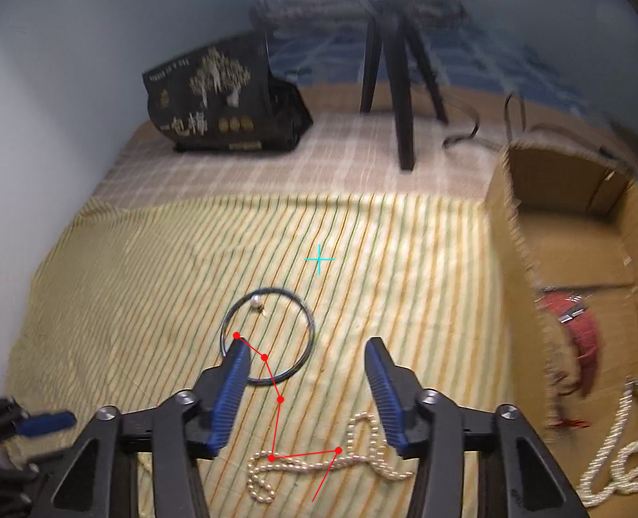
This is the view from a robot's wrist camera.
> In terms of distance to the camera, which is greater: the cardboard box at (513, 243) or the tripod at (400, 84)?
the tripod
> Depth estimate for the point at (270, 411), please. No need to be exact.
roughly 6 in
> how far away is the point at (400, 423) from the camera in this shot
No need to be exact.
roughly 3 in
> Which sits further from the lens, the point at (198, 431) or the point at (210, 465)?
the point at (210, 465)
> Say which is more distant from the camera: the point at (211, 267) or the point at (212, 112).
the point at (212, 112)
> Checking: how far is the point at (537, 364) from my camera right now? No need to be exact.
roughly 4 in
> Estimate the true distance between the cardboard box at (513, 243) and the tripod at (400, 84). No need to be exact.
roughly 7 in
